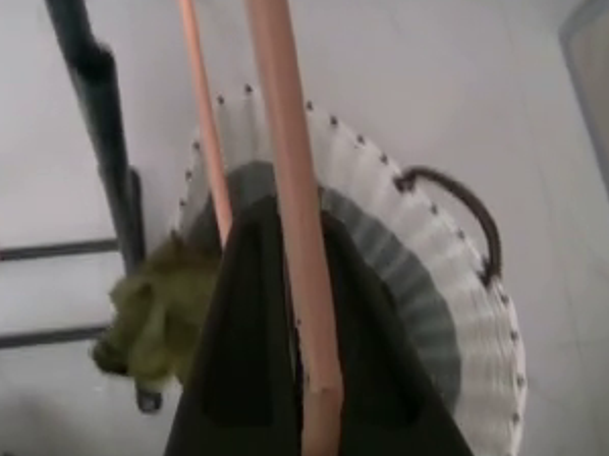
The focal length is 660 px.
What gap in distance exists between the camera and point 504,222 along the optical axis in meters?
1.243

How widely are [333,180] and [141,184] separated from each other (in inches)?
16.93

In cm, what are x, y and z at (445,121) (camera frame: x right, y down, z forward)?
(25.6, -19.8, 127.6)

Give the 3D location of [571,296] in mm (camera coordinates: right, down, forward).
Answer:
(465, 122, 1228)

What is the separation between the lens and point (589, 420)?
117.3 centimetres

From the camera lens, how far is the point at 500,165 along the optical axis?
1.272 metres

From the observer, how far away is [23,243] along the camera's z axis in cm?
106.1

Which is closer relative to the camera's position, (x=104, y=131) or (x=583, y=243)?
(x=104, y=131)

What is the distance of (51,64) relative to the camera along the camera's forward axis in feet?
3.774

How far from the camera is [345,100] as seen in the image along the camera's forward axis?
1.246 meters

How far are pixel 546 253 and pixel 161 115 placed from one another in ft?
2.405

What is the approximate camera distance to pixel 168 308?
553mm

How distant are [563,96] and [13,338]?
3.606 feet

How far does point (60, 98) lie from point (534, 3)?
0.945m

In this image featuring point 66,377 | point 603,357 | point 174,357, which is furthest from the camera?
point 603,357

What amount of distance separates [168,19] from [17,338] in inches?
24.99

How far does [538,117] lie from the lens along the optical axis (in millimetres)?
1316

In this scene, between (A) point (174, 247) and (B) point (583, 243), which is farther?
(B) point (583, 243)

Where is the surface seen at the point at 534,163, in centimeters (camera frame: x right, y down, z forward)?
(42.1, -11.8, 128.7)

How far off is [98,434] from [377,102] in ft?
2.507

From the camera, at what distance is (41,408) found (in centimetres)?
100.2

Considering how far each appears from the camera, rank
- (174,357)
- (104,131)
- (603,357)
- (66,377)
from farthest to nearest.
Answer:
(603,357), (66,377), (174,357), (104,131)
